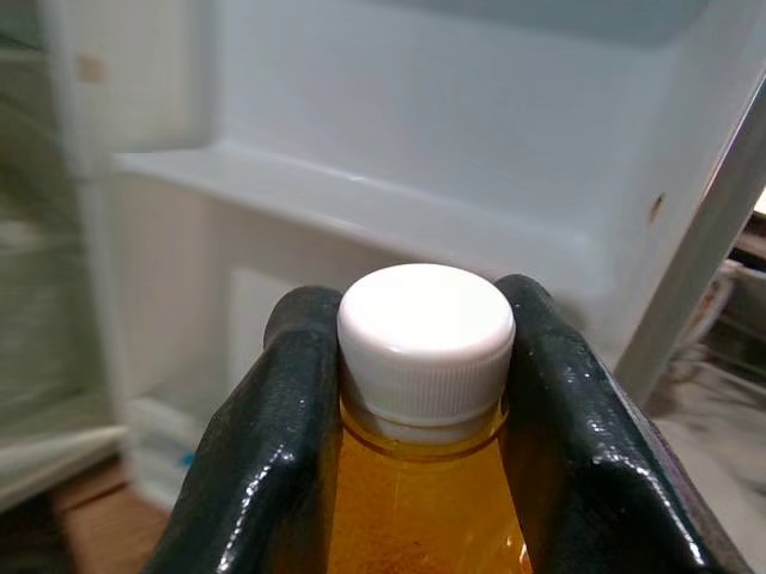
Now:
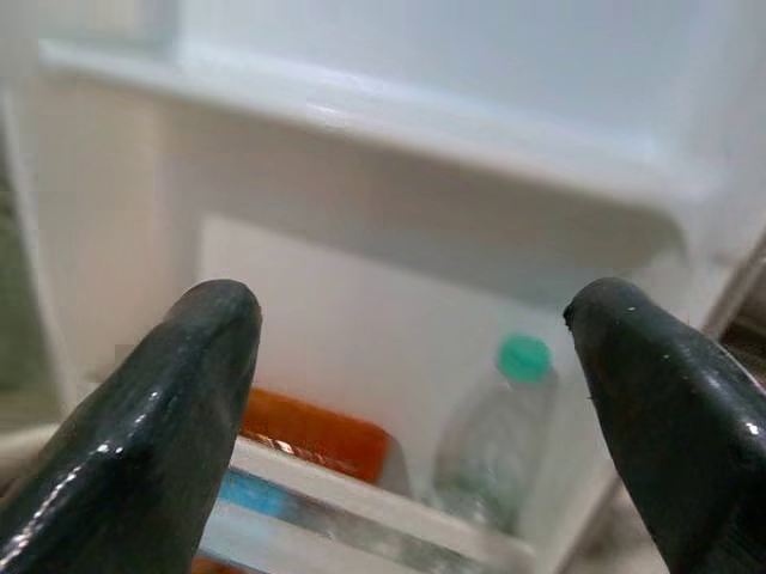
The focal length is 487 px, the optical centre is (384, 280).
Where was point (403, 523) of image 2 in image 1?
hidden
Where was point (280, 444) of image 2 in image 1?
hidden
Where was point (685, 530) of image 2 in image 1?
on the gripper
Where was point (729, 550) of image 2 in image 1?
on the gripper
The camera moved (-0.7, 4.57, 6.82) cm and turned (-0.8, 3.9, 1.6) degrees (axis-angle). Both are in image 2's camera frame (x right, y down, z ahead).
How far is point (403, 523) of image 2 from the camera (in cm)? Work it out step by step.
In image 1: hidden, so can't triangulate
Estimated depth ≈ 30.0 cm
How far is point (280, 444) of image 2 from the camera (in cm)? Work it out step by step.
In image 1: hidden, so can't triangulate
Estimated depth ≈ 35.2 cm
